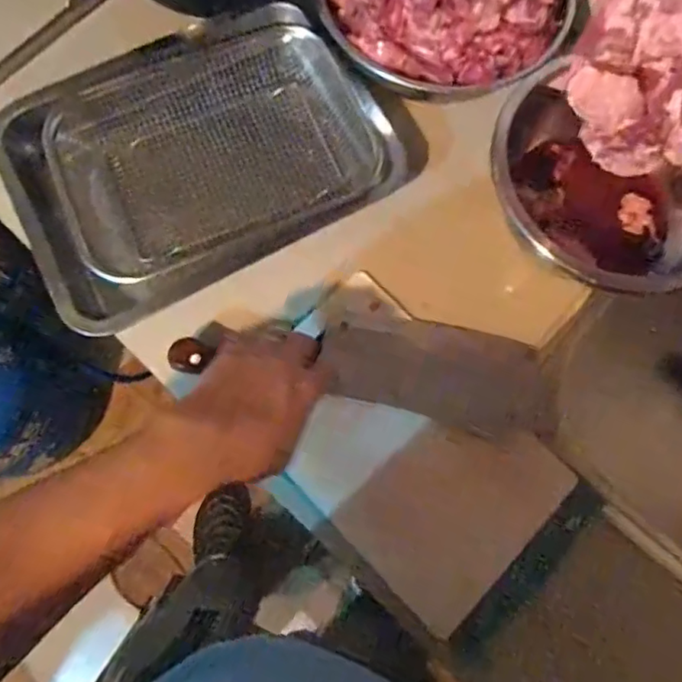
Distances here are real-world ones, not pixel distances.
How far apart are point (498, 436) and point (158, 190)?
16.76 inches

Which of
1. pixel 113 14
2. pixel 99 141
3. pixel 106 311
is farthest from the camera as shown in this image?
pixel 113 14

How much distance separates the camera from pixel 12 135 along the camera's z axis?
56.7 cm

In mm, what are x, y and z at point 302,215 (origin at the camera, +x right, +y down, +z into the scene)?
(-38, -121, 545)

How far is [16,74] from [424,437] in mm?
589

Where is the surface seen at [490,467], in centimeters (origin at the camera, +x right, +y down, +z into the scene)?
(13.8, 11.5, 53.9)

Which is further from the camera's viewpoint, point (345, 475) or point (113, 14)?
point (113, 14)

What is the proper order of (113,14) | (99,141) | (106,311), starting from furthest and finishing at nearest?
1. (113,14)
2. (99,141)
3. (106,311)

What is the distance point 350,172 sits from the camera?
23.71 inches

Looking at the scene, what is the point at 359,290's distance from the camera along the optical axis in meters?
0.561

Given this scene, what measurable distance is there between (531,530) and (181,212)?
18.23 inches

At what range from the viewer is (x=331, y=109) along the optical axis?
1.986ft

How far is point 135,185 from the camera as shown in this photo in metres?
0.594

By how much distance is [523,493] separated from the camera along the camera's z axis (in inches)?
20.72

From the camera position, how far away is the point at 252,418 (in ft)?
1.375

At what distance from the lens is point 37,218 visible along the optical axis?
1.835ft

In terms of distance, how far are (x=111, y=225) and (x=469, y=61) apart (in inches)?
15.30

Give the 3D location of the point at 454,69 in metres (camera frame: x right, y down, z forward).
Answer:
(0.106, -0.253, 0.516)

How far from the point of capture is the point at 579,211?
58.5cm

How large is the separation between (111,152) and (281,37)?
21.9 cm

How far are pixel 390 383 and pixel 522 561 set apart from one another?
7.54 inches

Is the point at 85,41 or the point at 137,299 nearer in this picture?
the point at 137,299

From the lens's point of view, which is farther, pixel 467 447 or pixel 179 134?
pixel 179 134
